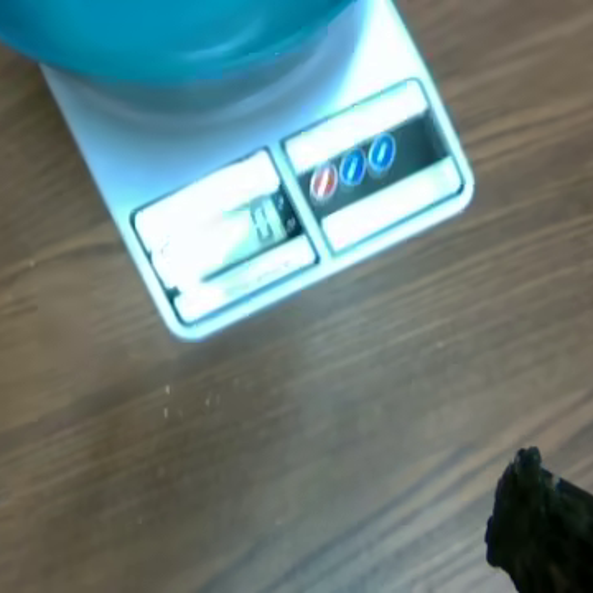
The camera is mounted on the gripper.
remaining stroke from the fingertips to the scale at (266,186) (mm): 160
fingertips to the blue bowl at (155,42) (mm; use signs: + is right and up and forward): (-38, 70, 167)
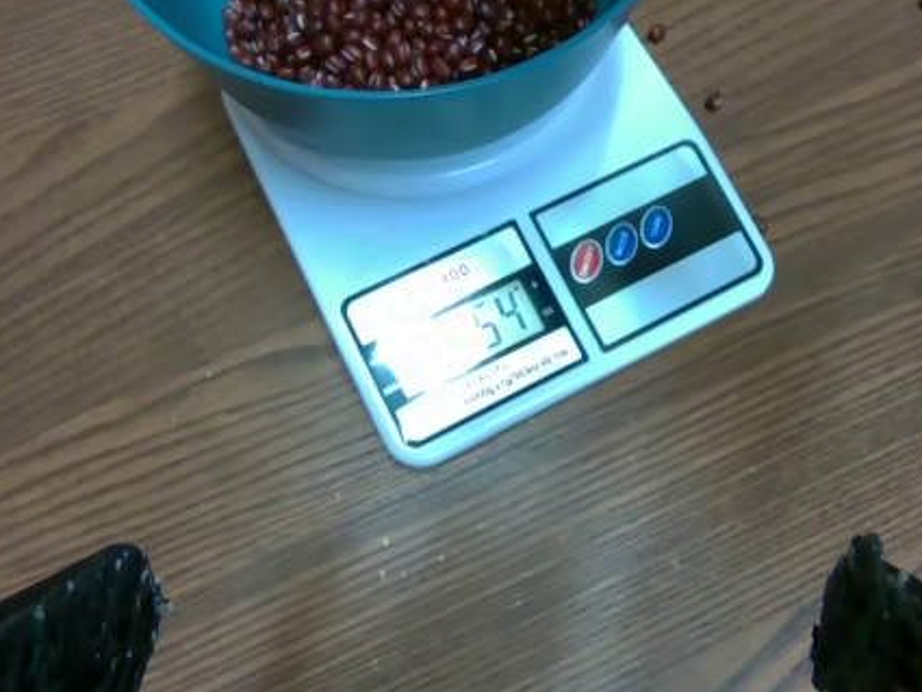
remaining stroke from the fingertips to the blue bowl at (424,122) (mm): 123
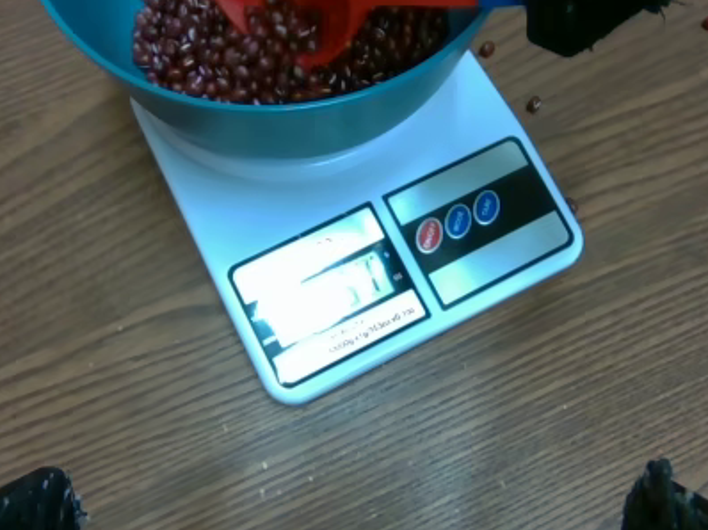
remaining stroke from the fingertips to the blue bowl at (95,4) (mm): 169
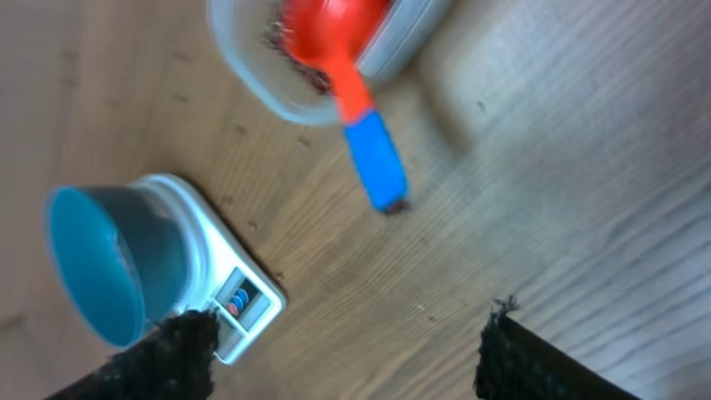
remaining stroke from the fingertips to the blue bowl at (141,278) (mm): 178
